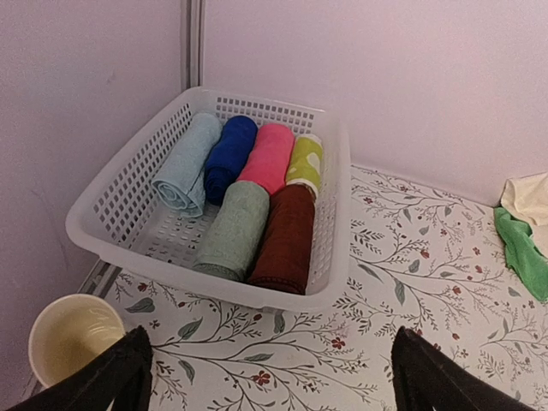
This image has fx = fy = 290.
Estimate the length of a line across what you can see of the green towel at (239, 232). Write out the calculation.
Actual span ≈ 5.2 cm
Endpoints: (213, 221), (259, 241)
Span in pixels = √((259 − 213)² + (241 − 221)²) = 50 px
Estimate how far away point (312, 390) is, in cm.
24.6
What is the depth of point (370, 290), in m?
0.34
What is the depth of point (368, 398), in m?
0.24
